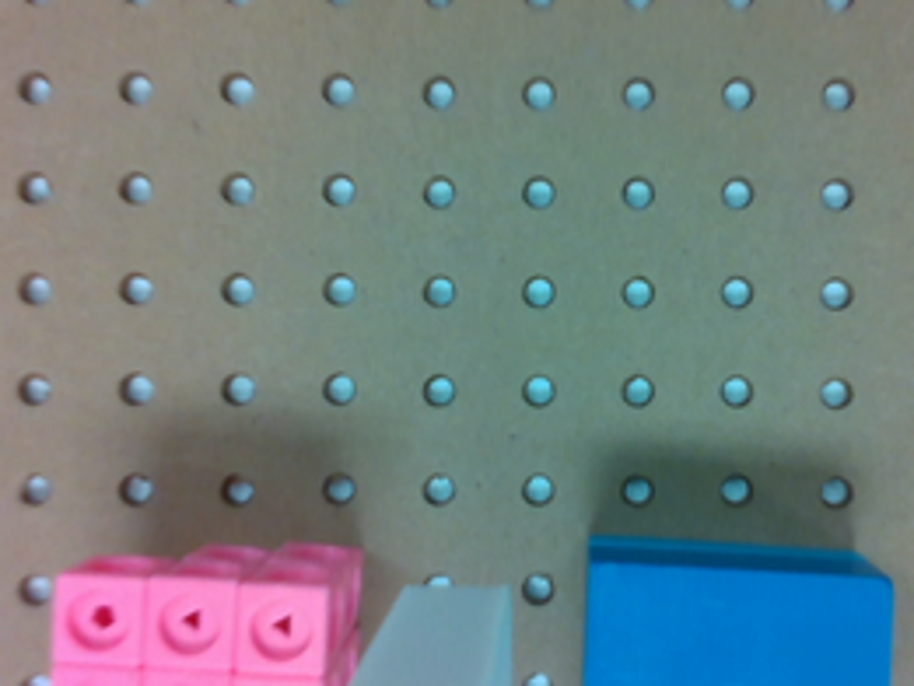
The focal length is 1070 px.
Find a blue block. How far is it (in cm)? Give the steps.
Position in the image: (730, 649)
Endpoints: (585, 648), (886, 659)
Span in pixels = √((886 - 585)² + (659 - 648)²) = 301 px
True span ≈ 6.6 cm
Distance = focal length × true span / span in pixels = 1070 × 6.6 / 301 = 23.5 cm
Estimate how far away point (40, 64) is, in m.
0.267
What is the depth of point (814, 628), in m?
0.237
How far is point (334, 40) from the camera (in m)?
0.267
